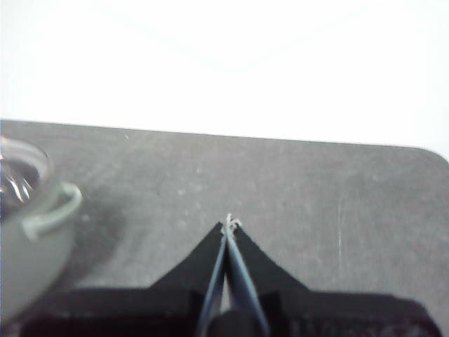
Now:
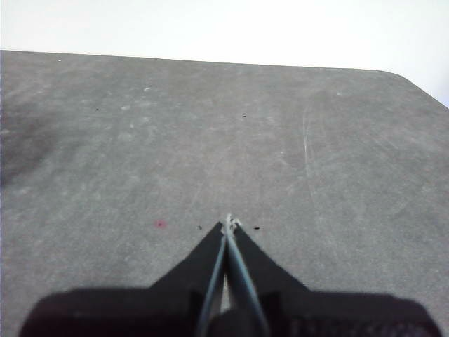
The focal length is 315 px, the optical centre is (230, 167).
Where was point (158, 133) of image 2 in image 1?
[209, 222]
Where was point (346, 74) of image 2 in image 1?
[383, 153]
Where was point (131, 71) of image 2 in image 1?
[185, 149]
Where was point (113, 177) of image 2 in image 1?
hidden
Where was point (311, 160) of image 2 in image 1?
[344, 259]
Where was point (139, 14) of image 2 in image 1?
[194, 99]
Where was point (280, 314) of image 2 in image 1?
on the gripper
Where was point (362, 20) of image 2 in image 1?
[398, 105]
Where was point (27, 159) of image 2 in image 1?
[104, 248]
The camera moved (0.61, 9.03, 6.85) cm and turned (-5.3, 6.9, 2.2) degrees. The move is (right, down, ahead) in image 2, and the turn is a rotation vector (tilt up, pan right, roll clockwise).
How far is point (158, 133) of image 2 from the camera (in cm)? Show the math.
Match in image 1: (209, 222)
Lens distortion: small
Without the rotation = (209, 222) rotated by (5.3, -6.9, -2.2) degrees = (172, 194)
Parallax in y = 194 - 133 = 61 px
Pixels from centre = 194 - 167 = 27 px
Depth = (focal length × move down - pixels from centre × move ahead) / parallax = (315 × 9.03 - 27 × 6.85) / 61 = (2844.45 - 184.95) / 61 = 2659.5 / 61 = 43.6 cm
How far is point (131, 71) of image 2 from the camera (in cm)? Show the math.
Match in image 1: (185, 149)
Lens distortion: small
Without the rotation = (185, 149) rotated by (5.3, -6.9, -2.2) degrees = (144, 121)
Parallax in y = 121 - 71 = 50 px
Pixels from centre = 121 - 167 = -46 px
Depth = (focal length × move down - pixels from centre × move ahead) / parallax = (315 × 9.03 - (-46) × 6.85) / 50 = (2844.45 - (-315.1)) / 50 = 3159.55 / 50 = 63.2 cm
